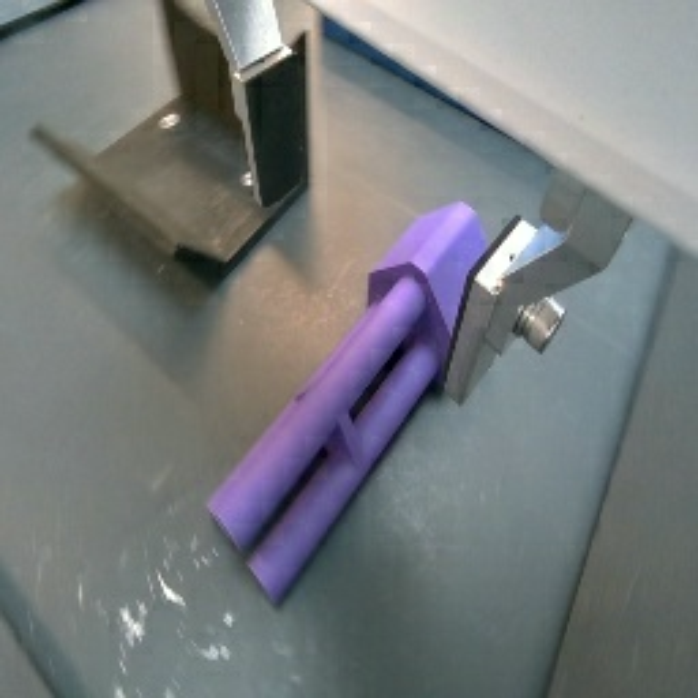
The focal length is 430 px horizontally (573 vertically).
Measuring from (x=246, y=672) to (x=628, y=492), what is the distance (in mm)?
164

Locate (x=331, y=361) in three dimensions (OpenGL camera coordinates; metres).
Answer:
(-0.004, -0.004, -0.192)

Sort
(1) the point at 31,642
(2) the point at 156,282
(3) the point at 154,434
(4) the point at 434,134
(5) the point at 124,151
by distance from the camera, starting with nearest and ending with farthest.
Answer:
(1) the point at 31,642 < (3) the point at 154,434 < (2) the point at 156,282 < (5) the point at 124,151 < (4) the point at 434,134

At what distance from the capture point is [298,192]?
27.4 cm

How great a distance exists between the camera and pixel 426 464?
0.196m

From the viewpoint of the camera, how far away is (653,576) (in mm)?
152

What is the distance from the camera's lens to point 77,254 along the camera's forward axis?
0.806ft

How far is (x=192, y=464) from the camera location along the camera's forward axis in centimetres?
19.1

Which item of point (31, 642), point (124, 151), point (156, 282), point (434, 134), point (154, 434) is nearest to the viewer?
point (31, 642)

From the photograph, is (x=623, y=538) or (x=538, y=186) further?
(x=538, y=186)

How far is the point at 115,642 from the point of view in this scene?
0.520 feet

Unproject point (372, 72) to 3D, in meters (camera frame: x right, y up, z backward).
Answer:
(0.026, 0.171, -0.349)

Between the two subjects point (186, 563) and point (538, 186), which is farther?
point (538, 186)

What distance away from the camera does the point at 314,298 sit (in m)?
0.238

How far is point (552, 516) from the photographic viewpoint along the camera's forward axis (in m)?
0.187

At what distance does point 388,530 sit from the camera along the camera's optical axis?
181 mm

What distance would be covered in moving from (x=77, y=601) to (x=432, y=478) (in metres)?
0.150

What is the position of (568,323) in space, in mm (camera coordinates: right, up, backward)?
(127, 11, -237)

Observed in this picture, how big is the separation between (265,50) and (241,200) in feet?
0.410

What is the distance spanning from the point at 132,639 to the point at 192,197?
0.183 meters

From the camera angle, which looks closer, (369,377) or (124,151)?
(369,377)

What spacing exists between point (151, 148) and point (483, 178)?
22.5 cm

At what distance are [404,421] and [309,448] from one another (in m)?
0.064
